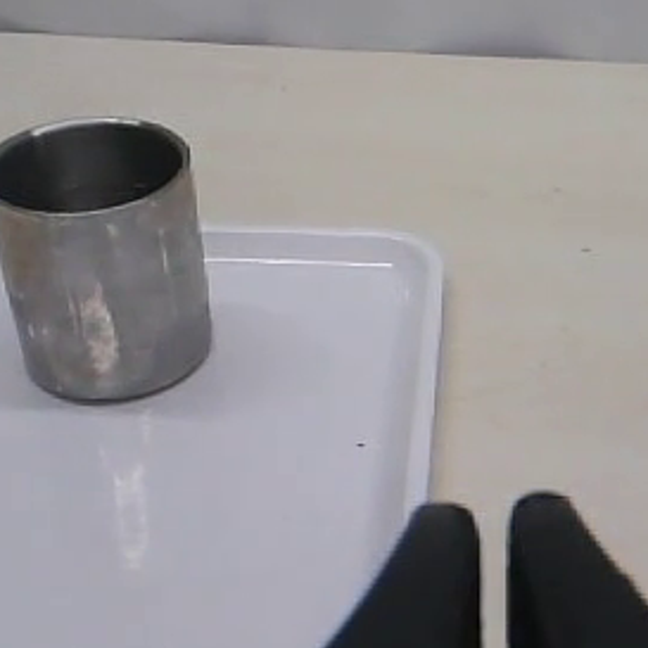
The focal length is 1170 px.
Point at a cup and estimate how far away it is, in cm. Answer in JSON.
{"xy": [134, 281], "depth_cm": 40.9}
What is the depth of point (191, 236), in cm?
43.0
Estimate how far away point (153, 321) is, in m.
0.422
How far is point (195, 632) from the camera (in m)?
0.345
